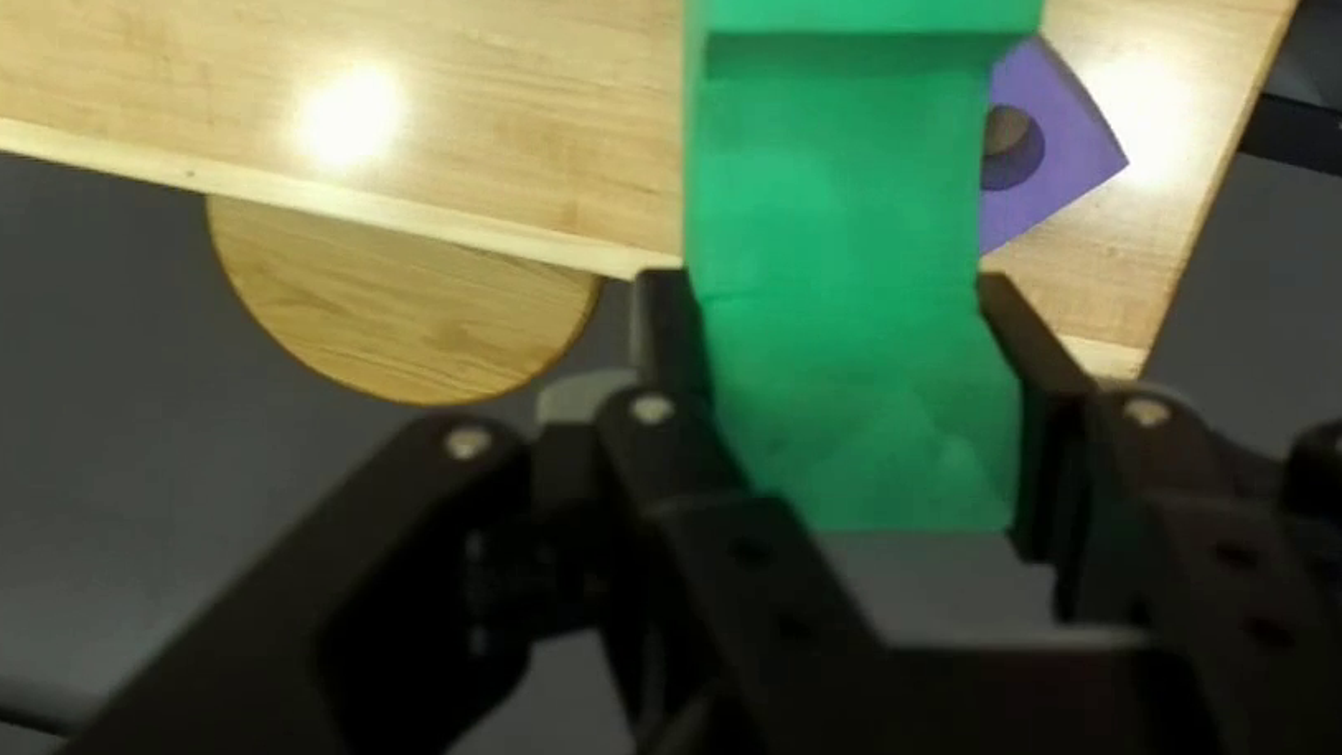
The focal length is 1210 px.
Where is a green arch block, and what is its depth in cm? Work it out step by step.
Pixel: (866, 172)
Edge pixels: (683, 189), (982, 193)
Apparent span = sqrt((982 - 683)^2 + (193 - 189)^2) = 299 px
Real span: about 3.8 cm
Distance from the camera = focal length * real span / apparent span = 1210 * 3.8 / 299 = 15.4 cm
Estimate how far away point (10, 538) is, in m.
2.222
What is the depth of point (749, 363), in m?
0.146
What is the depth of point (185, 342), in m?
1.932
